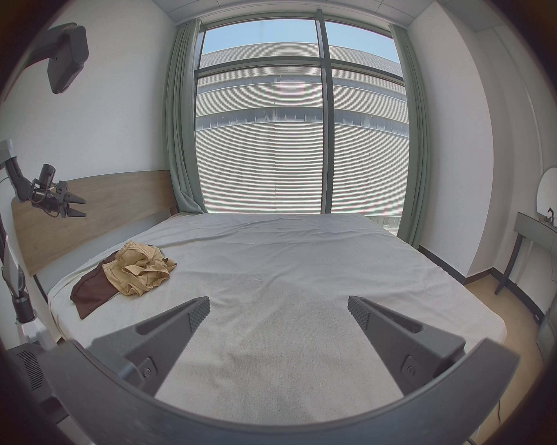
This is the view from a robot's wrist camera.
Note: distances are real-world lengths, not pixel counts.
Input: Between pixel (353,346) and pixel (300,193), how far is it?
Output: 1.40 metres.
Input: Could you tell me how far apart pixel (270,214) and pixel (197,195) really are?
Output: 0.79 metres.
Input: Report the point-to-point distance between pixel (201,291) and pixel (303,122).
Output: 1.59 metres.
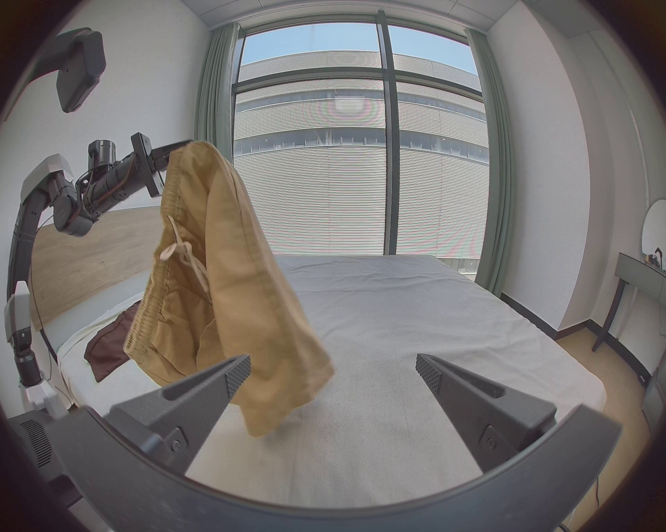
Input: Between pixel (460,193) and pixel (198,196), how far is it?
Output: 1.75 metres.
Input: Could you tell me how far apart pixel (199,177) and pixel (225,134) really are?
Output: 1.53 metres.
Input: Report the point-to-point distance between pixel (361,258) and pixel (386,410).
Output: 1.12 metres.
